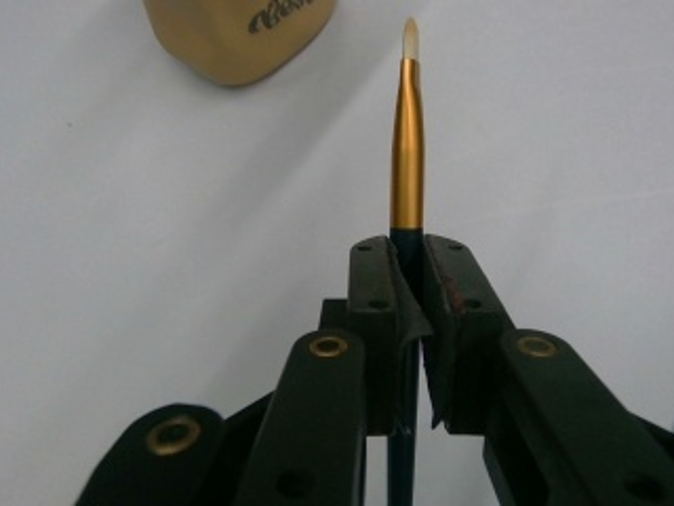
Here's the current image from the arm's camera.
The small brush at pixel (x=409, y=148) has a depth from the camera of 103 millimeters.
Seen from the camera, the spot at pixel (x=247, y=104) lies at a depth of 207 millimeters.
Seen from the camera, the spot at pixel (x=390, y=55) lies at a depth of 205 millimeters.
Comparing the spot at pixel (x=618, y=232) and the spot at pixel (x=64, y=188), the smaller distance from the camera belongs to the spot at pixel (x=618, y=232).
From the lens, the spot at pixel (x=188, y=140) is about 206 millimeters away.
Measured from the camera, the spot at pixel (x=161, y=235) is 196 millimeters away.
